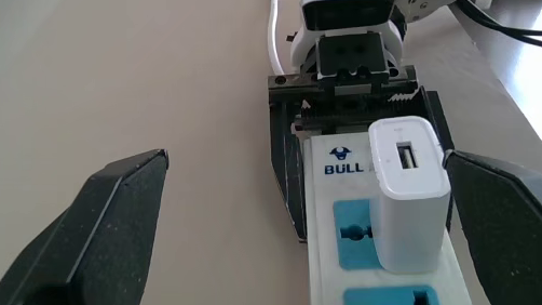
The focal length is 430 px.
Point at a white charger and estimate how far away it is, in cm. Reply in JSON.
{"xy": [408, 190], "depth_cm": 14.5}
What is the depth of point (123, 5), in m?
0.472
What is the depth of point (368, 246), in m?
0.178
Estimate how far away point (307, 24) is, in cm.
21.9
